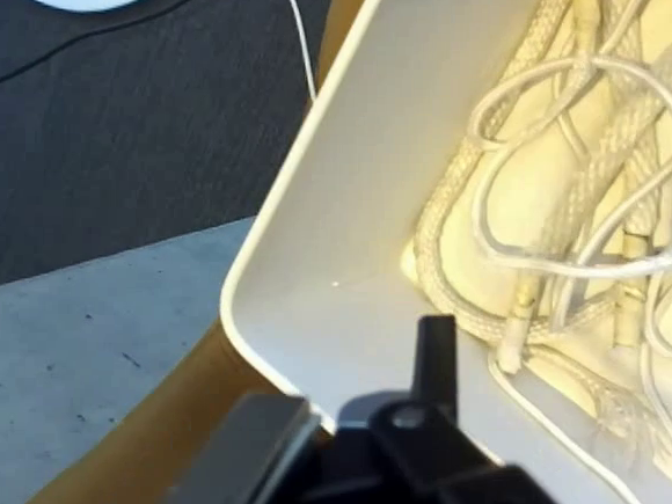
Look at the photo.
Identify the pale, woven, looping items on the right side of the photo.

They look like braided cords or cables.

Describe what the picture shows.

A dark gripper is over the edge of a white bin holding tangled pale cords, with a dark surface and a light grey surface beyond it.

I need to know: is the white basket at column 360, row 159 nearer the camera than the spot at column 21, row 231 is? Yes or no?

yes

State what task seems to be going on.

Handling cords in a bin

